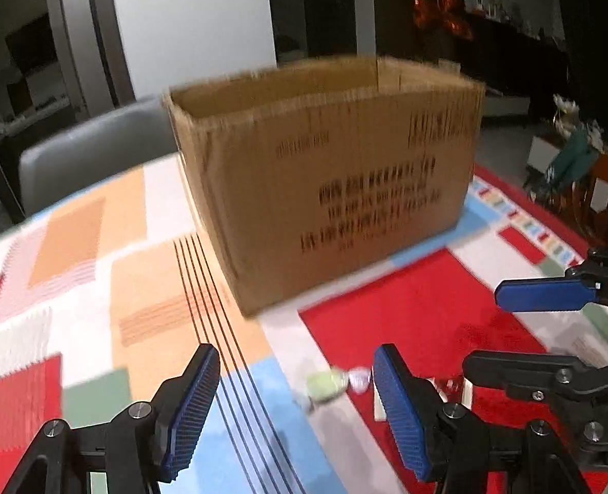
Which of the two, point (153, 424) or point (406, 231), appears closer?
point (153, 424)

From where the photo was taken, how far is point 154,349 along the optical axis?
0.220 m

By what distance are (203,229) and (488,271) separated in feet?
0.968

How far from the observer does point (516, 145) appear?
2320 millimetres

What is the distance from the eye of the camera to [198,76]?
1082 millimetres

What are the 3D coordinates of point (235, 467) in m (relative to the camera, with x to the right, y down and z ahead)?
(-0.041, 0.131, 0.152)

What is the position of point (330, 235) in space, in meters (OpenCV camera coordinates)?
(0.019, -0.008, 0.222)

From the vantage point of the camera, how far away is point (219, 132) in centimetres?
14.3

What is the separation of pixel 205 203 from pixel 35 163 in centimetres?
58.0

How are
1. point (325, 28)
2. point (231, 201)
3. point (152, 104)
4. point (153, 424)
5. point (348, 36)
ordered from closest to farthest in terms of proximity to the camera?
point (153, 424)
point (231, 201)
point (152, 104)
point (348, 36)
point (325, 28)

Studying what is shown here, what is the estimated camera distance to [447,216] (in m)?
0.281

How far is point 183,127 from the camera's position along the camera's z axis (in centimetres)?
15.4

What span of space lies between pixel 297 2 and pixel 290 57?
2.225 feet

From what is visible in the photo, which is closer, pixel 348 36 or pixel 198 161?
pixel 198 161

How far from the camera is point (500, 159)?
207.3cm

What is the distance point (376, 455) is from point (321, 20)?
336.8 cm

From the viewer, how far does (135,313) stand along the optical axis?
0.249 metres

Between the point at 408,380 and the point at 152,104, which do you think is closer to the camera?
the point at 408,380

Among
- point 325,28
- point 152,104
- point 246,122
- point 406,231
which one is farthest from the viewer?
point 325,28

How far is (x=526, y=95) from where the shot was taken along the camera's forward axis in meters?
2.556

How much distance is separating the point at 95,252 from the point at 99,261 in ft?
0.077

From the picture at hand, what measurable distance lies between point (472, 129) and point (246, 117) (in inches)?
7.41

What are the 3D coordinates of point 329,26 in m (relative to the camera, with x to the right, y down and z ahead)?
(0.257, -2.111, 2.464)
